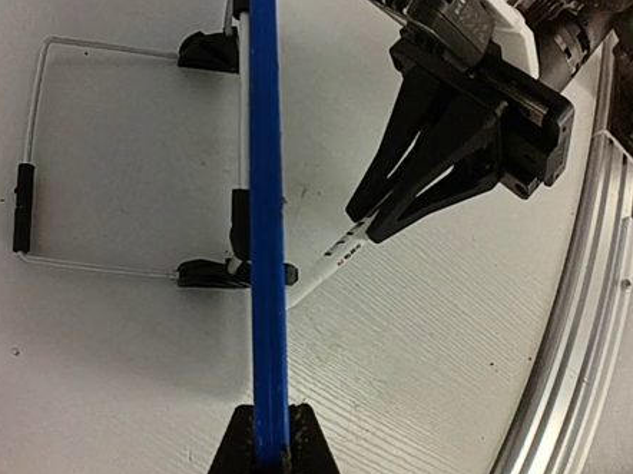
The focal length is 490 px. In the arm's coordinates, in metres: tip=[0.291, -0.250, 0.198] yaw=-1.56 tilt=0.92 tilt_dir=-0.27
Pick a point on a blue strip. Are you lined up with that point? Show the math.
Blue strip: at (269, 321)
Spot straight below the gripper: (169, 391)
Offset right in the picture ≈ -0.010 m, ignoring height (the point only appears right of the landing spot because of the viewpoint)
Offset up in the picture ≈ 0.018 m
Picture right, in the arm's axes = (cos(yaw), sin(yaw)) = (cos(-1.56), sin(-1.56)) = (0.011, -1.000)
Picture up, in the arm's axes = (-sin(yaw), cos(yaw)) = (1.000, 0.011)
Move = offset right · picture right + offset up · picture up = -0.010 · (0.011, -1.000) + 0.018 · (1.000, 0.011) = (0.018, 0.010) m
Goal = tip + move = (0.291, -0.250) + (0.018, 0.010) = (0.309, -0.240) m
Distance to move = √(0.018² + 0.010²) = 0.021 m
Lined up (within 0.02 m)? 0.021 ≥ 0.02, so no
